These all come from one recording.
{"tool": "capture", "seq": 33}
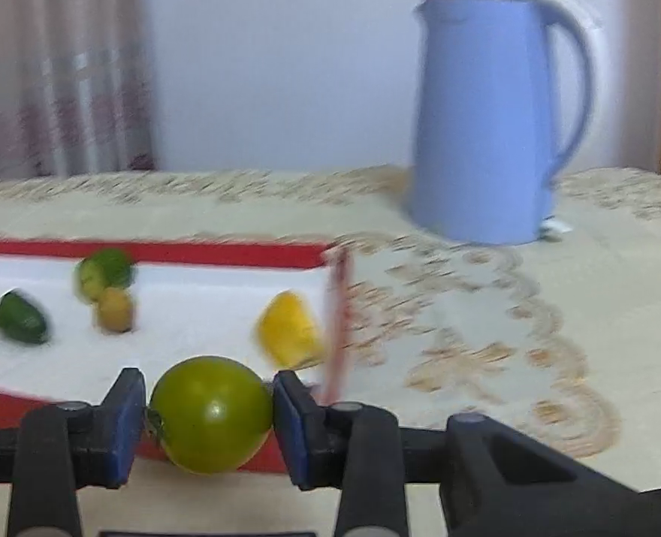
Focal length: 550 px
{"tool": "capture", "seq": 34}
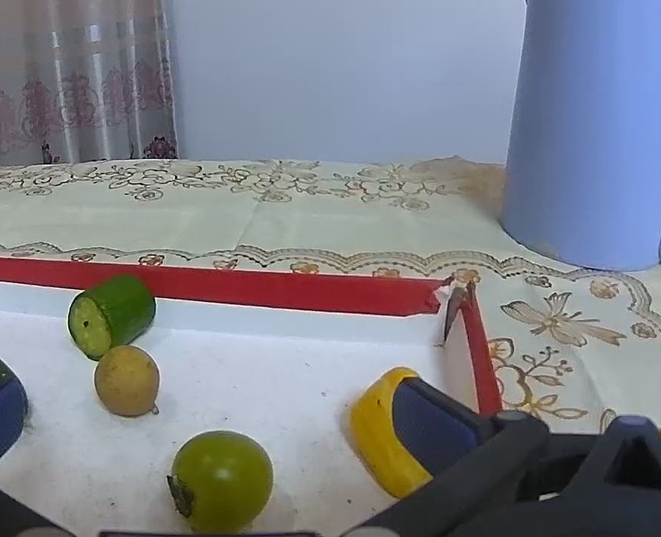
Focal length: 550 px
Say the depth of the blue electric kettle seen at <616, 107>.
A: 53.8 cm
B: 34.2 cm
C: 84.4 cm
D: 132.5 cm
B

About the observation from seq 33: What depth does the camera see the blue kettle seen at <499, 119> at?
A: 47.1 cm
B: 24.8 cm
A

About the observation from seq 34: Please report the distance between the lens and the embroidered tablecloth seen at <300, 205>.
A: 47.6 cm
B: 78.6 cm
A

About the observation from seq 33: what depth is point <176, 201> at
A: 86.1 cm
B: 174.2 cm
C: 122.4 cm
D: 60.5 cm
D

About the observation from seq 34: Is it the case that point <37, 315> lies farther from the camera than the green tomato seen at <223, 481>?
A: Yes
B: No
A

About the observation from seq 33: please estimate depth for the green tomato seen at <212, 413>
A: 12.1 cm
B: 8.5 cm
A

